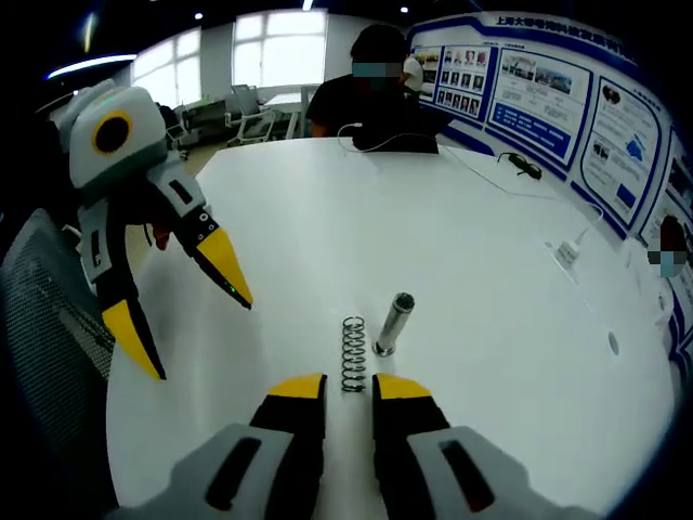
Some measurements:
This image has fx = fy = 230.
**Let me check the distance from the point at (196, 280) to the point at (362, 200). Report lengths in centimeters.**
22.3

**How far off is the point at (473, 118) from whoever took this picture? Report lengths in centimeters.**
205.4

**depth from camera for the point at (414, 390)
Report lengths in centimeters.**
8.1

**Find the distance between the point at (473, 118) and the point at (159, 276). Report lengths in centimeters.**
313.9

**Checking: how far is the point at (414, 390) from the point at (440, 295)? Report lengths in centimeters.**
12.7

